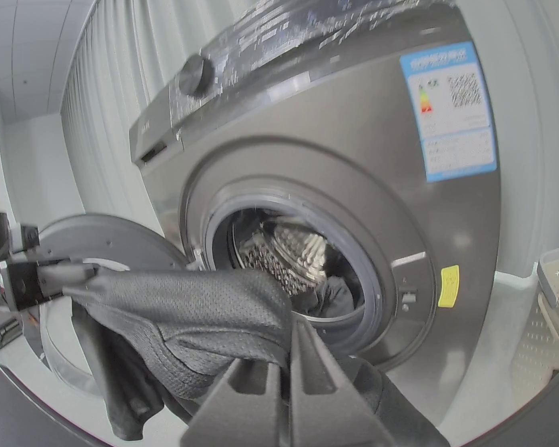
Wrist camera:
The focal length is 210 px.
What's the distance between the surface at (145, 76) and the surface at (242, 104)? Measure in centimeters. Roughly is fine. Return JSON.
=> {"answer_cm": 132}
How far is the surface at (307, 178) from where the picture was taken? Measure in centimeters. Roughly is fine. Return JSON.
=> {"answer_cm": 23}
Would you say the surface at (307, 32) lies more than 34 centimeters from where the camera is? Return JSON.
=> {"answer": false}
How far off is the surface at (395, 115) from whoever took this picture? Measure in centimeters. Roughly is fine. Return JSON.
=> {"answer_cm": 15}
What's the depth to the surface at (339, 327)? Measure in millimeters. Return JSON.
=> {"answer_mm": 383}
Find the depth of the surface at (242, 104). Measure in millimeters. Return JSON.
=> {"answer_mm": 217}
